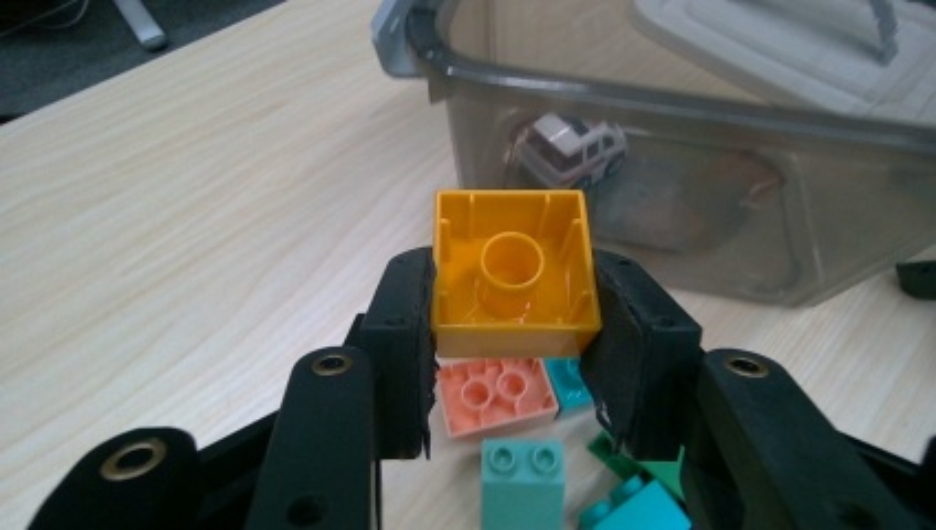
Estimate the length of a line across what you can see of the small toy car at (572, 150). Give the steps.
Physical size ≈ 4.1 cm
Endpoints: (517, 150), (625, 150)
Apparent size = 625 - 517 = 108 px
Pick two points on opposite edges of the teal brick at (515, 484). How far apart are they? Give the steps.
Physical size ≈ 3.1 cm
Endpoints: (482, 484), (564, 484)
Apparent size = 564 - 482 = 82 px
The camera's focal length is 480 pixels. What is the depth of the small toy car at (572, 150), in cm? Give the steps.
Distance = focal length × physical size / apparent size = 480 × 4.1 / 108 = 18.2 cm
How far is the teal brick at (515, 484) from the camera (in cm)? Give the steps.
Distance = focal length × physical size / apparent size = 480 × 3.1 / 82 = 18.1 cm
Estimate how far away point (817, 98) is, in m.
0.324
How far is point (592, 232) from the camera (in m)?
0.228
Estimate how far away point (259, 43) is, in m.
0.378
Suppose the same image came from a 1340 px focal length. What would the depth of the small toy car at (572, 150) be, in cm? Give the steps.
Distance = focal length × physical size / apparent size = 1340 × 4.1 / 108 = 50.9 cm
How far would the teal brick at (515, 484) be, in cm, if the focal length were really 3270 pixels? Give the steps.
Distance = focal length × physical size / apparent size = 3270 × 3.1 / 82 = 123.6 cm
